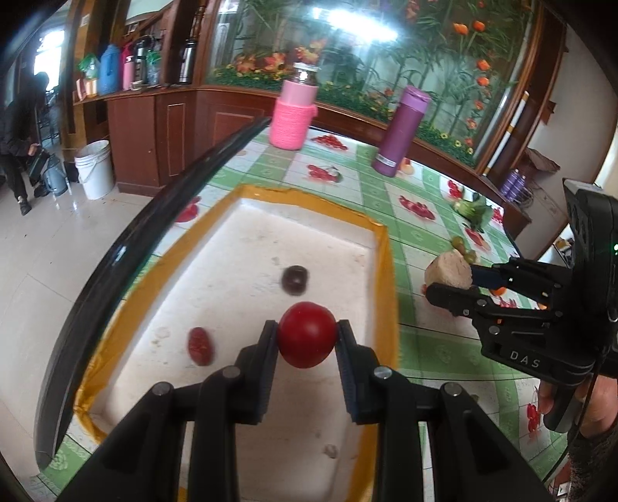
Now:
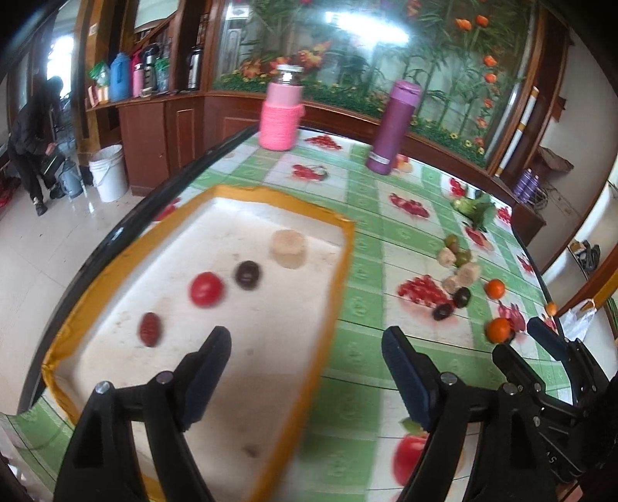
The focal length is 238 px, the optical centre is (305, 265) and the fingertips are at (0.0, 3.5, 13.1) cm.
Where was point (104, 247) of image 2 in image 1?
[124, 253]
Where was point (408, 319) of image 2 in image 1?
[432, 316]
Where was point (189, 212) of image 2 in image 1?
[220, 213]
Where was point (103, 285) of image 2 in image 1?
[138, 300]
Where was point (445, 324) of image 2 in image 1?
[461, 319]
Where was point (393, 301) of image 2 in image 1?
[419, 299]
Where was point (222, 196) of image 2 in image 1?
[249, 197]
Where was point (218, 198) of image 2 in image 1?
[245, 199]
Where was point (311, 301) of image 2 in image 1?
[355, 303]
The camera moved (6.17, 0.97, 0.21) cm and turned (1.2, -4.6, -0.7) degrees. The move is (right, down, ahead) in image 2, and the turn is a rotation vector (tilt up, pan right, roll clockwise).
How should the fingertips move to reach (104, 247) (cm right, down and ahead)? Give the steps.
Same point in image 1: (124, 253)
Lens distortion: too large to triangulate
Depth by eye ≈ 20.2 cm
Right of the camera ≈ -23.3 cm
Down from the camera ≈ -2.1 cm
Offset = (right, down, depth) - fingertips = (-23.3, -2.1, 20.2) - (0.0, 3.5, 13.1) = (-23.3, -5.6, 7.1) cm
Between the fingers? no
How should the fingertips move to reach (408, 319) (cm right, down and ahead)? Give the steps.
Same point in image 1: (432, 316)
Lens distortion: too large to triangulate
Depth by eye ≈ 23.5 cm
Right of the camera ≈ 11.1 cm
Down from the camera ≈ 5.8 cm
Offset = (right, down, depth) - fingertips = (11.1, 5.8, 23.5) - (0.0, 3.5, 13.1) = (11.1, 2.3, 10.4) cm
Between the fingers? no
